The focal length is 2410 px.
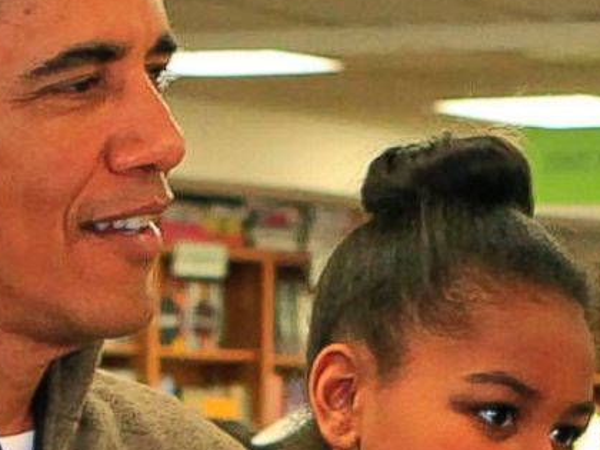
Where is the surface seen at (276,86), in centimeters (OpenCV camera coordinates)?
(-10, -61, 1061)

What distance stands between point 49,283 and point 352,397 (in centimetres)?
79

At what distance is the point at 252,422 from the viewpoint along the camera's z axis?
40.4 ft

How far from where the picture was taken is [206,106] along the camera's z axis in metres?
11.3

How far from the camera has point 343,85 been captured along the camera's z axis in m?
10.5

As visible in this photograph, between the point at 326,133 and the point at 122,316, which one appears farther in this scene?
the point at 326,133

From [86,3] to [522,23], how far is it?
23.3 feet

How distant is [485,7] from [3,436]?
22.1 ft

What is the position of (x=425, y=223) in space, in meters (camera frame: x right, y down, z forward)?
(0.12, 0.00, 2.28)

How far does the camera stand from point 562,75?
9927mm

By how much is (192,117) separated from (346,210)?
203 centimetres

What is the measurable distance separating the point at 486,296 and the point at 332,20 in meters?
6.42

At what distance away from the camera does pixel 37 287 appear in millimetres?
1475

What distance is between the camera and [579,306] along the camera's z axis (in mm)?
2217

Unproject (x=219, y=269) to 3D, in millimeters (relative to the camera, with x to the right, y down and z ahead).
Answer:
(-403, 221, 12006)

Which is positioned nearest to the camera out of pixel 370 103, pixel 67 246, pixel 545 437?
pixel 67 246

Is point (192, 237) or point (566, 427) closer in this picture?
point (566, 427)

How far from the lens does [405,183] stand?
2.29m

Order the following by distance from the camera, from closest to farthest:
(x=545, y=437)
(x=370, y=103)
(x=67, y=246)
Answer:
1. (x=67, y=246)
2. (x=545, y=437)
3. (x=370, y=103)

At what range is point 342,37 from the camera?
8.82m

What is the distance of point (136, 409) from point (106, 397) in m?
0.03

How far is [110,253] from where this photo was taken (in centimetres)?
148

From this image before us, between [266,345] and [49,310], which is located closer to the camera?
[49,310]
